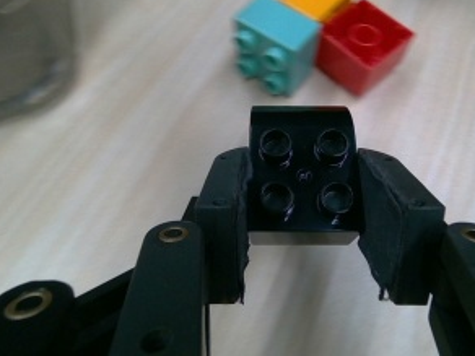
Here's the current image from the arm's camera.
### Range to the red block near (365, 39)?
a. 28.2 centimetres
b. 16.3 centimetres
b

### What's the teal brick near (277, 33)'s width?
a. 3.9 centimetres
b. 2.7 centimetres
a

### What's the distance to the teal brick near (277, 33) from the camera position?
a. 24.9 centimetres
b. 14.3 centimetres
b

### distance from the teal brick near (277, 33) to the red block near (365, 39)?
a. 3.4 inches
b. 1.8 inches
b

